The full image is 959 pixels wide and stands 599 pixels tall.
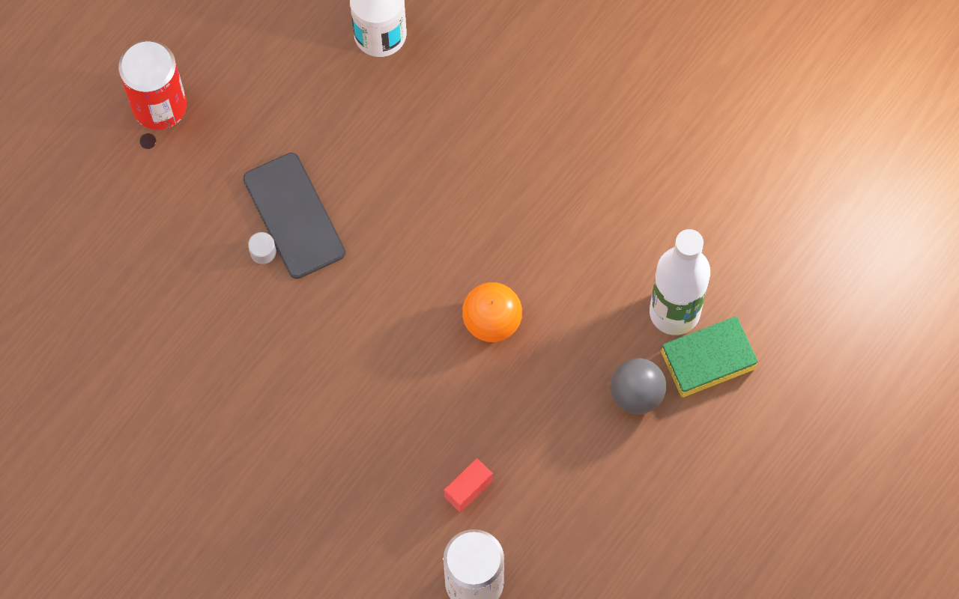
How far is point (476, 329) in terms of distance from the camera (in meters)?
2.889

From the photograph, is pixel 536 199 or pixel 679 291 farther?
pixel 536 199

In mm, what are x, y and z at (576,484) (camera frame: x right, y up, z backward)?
(111, -211, -2875)

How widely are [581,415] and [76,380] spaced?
0.587 meters

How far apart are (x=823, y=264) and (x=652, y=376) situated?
0.878ft

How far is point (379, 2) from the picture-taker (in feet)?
9.664

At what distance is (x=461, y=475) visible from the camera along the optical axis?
2843 mm

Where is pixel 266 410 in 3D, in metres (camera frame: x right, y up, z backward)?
(-0.247, -0.129, -2.906)

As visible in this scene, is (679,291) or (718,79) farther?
(718,79)

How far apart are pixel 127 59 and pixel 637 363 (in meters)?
0.689

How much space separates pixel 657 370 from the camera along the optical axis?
2864 millimetres

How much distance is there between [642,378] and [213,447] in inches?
19.68

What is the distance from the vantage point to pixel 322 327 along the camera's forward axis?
2939 mm

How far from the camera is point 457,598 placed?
2.790 m

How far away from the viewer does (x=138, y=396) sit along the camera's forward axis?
291.2 centimetres

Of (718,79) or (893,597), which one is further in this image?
(718,79)

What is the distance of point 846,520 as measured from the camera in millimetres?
2860
